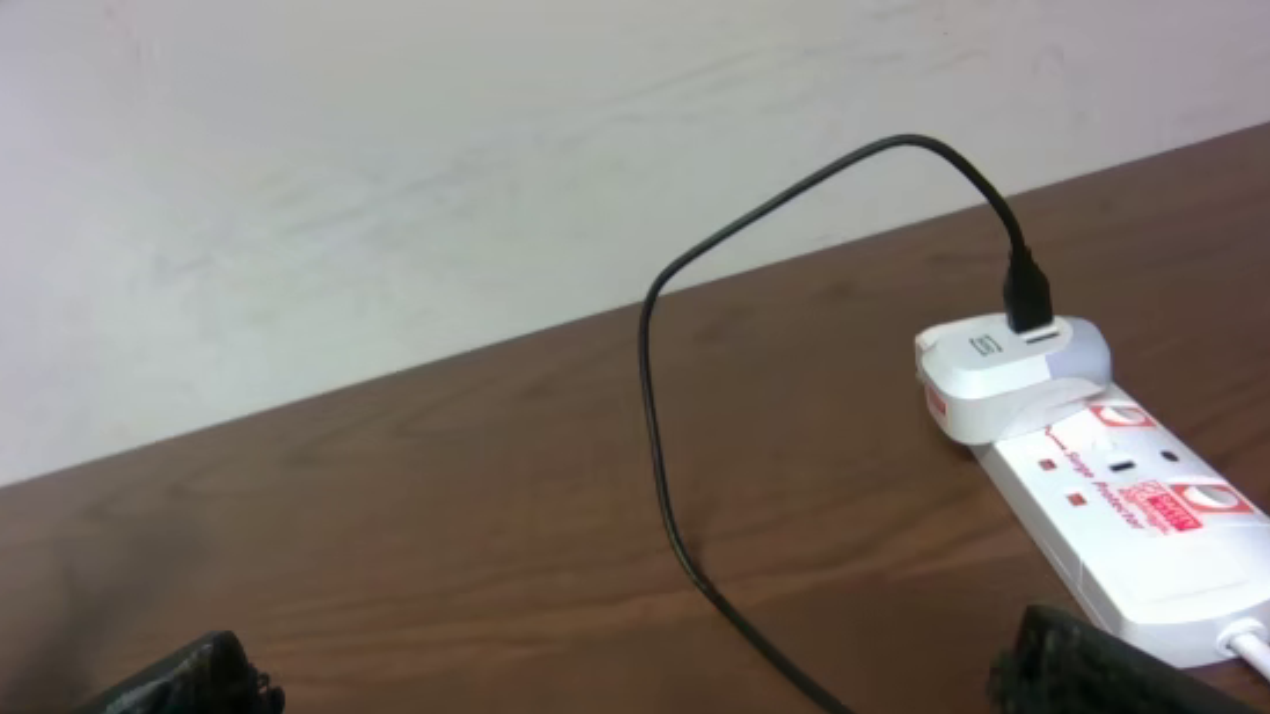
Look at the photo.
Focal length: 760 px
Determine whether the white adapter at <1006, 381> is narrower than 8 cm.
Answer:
Yes.
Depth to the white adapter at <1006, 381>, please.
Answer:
The distance between the lens and the white adapter at <1006, 381> is 30.1 cm.
